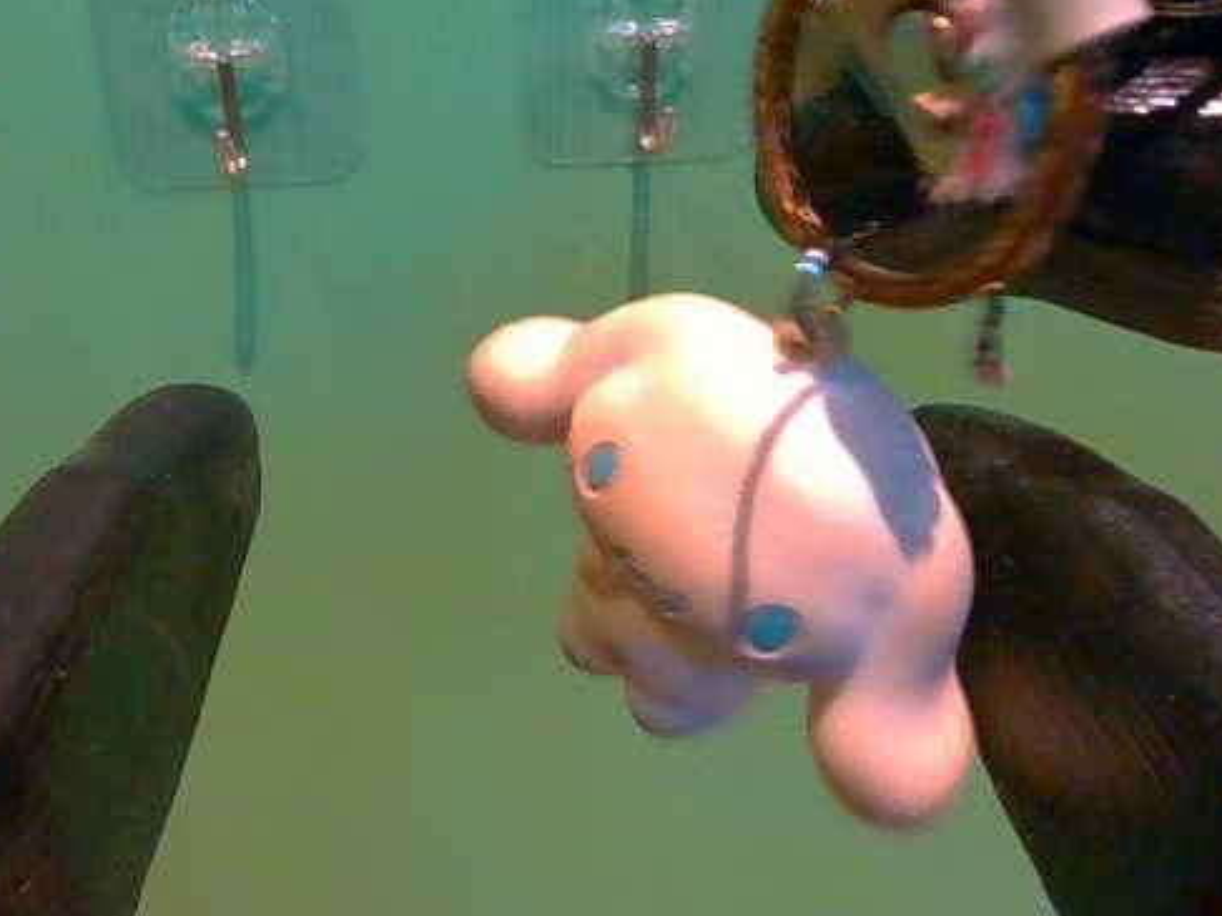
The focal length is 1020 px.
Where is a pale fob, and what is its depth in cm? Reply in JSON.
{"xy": [769, 510], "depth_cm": 8.1}
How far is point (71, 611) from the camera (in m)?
0.063
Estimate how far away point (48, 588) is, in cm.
6.3
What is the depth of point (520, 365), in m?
0.100
